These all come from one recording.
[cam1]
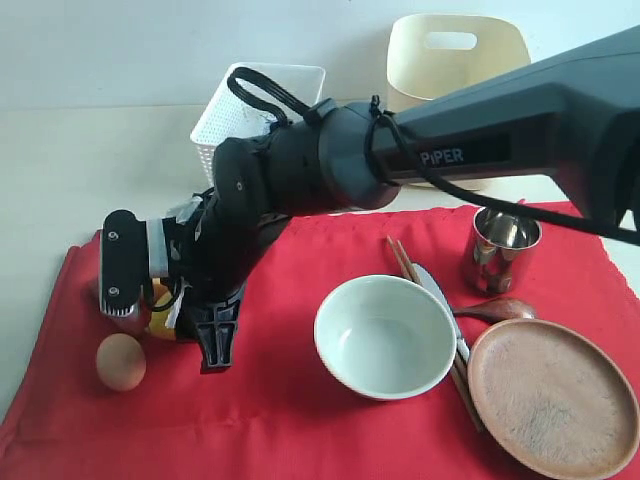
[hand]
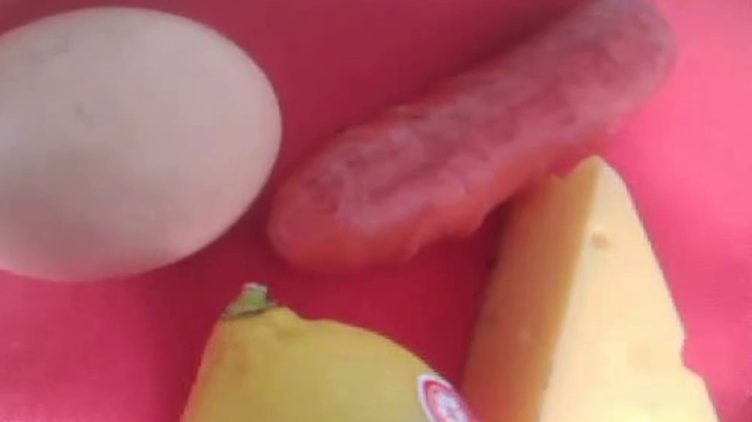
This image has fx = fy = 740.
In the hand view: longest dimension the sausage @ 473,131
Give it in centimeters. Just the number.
8.9
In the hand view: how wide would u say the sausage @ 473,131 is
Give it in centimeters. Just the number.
2.5
